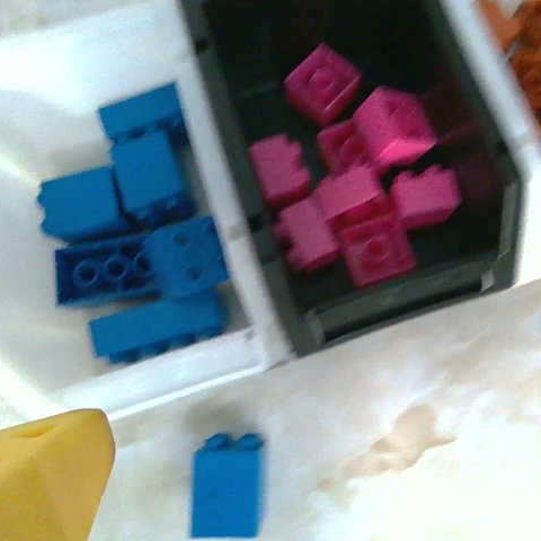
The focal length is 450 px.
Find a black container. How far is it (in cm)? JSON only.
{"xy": [250, 42], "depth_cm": 23.8}
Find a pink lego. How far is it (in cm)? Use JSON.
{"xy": [324, 85], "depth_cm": 25.9}
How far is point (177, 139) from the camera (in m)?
0.26
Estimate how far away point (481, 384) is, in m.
0.25
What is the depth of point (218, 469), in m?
0.21
